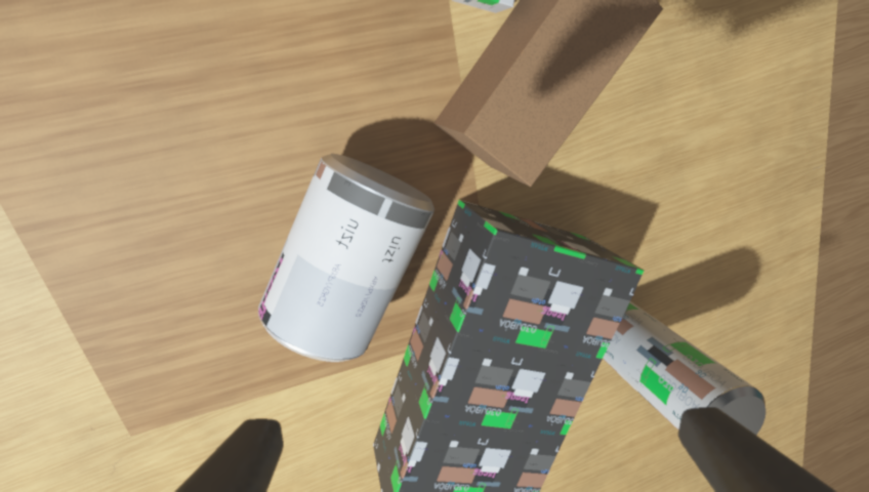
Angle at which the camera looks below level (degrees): 66 degrees
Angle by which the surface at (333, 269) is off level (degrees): 18 degrees
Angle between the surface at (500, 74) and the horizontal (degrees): 89 degrees
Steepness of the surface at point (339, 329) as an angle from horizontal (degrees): 10 degrees
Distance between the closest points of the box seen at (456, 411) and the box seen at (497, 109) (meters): 0.029 m
